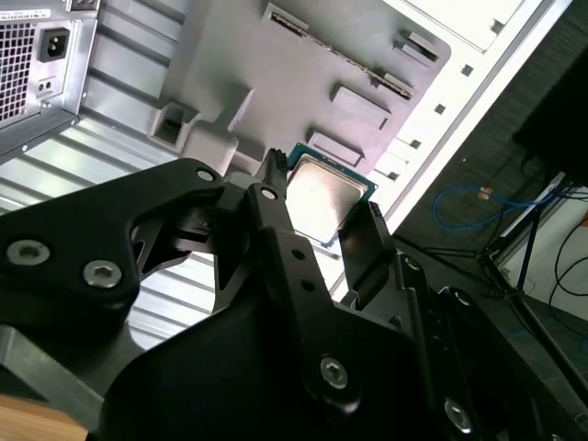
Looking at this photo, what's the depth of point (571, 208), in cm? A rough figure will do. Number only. 121
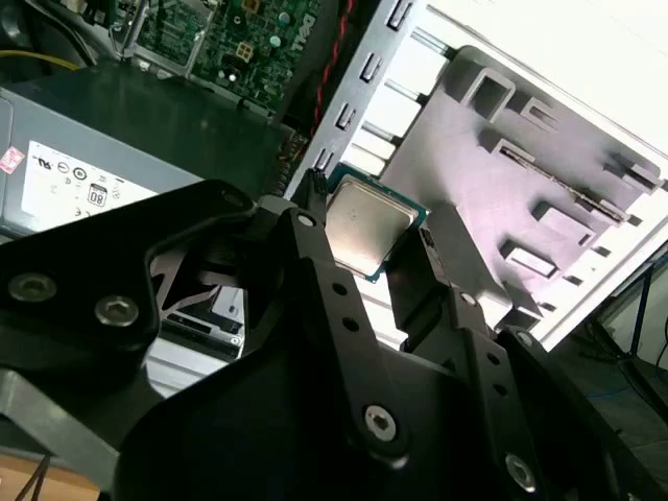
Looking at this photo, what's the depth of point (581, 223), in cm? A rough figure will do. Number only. 38
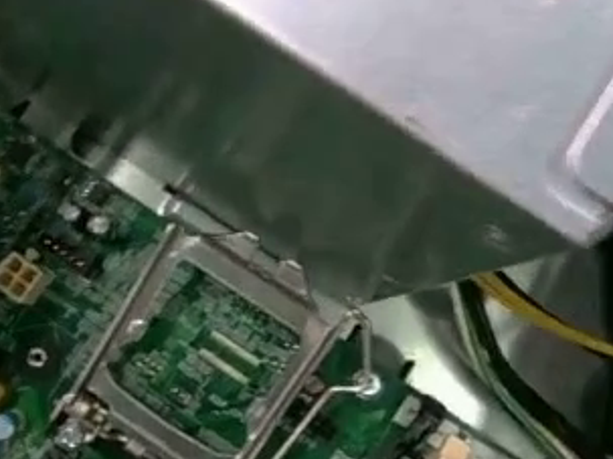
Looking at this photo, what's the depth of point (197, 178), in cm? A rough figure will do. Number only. 19
